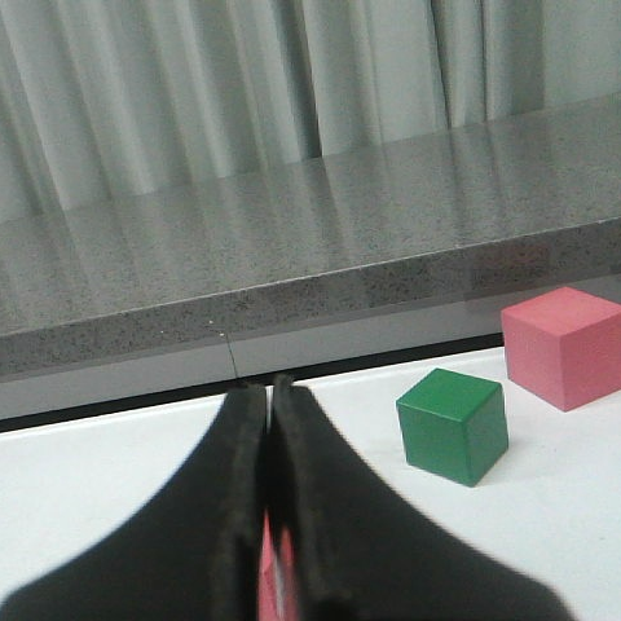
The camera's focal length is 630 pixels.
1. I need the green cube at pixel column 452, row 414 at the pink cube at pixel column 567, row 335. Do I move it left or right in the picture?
right
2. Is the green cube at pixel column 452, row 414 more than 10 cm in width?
no
